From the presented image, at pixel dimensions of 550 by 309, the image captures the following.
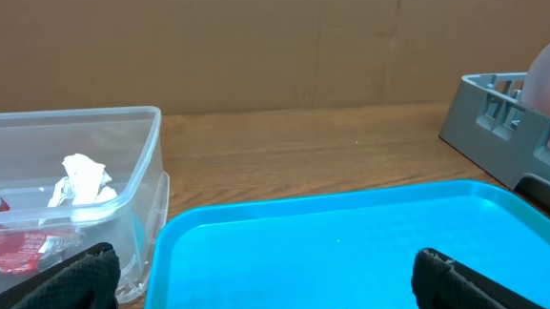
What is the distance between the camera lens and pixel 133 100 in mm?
580

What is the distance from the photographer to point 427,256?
0.090 meters

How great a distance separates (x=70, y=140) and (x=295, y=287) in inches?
11.87

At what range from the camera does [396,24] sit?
1.909ft

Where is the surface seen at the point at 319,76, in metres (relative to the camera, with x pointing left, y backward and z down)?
(-0.088, -0.610, -0.153)

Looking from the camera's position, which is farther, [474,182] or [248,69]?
[248,69]

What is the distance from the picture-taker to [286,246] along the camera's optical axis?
316 mm

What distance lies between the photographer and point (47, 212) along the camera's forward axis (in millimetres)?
205

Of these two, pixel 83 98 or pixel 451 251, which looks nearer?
pixel 451 251

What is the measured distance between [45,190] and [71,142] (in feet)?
0.251

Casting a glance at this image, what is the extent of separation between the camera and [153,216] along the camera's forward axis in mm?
318

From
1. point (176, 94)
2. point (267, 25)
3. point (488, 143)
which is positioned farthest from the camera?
point (176, 94)

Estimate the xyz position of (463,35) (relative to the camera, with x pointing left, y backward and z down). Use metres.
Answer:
(-0.373, -0.614, -0.235)

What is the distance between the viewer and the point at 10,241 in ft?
0.698

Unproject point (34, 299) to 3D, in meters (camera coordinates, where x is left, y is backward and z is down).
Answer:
(0.049, -0.062, 0.030)

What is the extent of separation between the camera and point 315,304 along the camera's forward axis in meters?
0.262

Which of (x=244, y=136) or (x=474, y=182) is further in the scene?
(x=244, y=136)

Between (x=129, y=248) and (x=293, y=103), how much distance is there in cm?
45.5

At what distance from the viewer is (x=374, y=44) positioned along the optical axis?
59.5cm

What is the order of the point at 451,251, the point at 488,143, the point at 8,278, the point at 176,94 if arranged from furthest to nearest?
the point at 176,94 → the point at 488,143 → the point at 451,251 → the point at 8,278

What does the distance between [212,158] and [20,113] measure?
23.6 centimetres

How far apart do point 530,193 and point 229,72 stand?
19.28 inches
